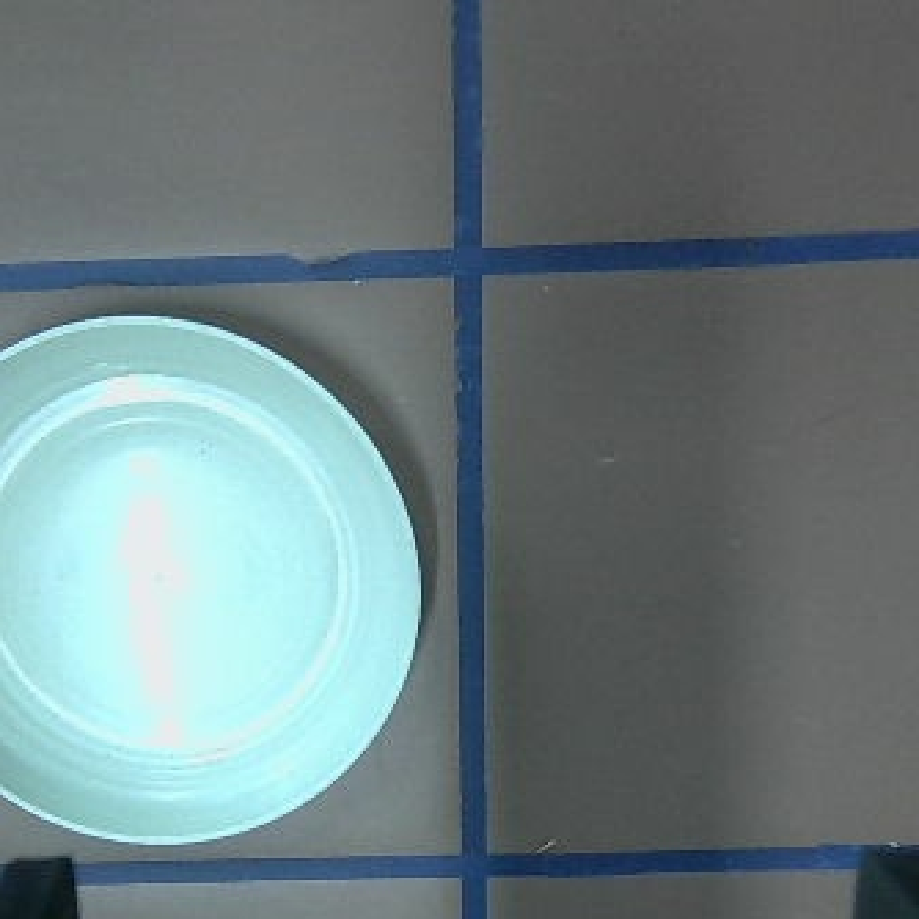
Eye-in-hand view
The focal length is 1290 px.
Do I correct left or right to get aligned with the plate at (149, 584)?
left

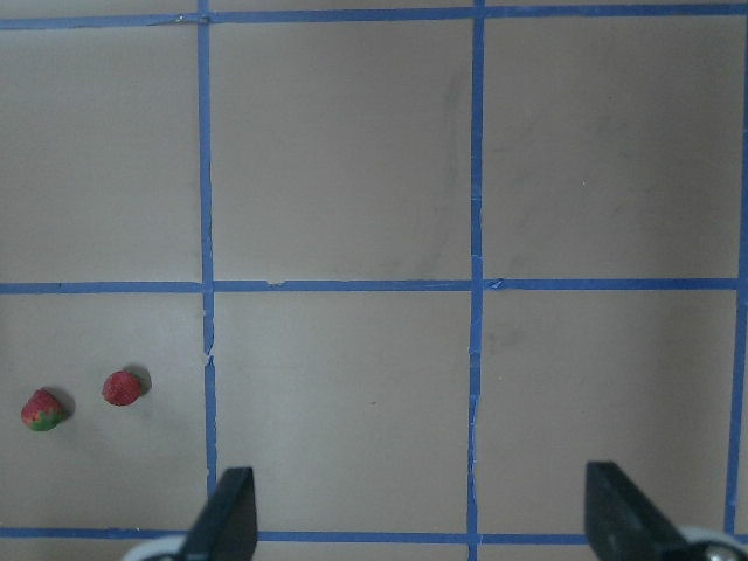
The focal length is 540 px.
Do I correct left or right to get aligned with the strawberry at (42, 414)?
left

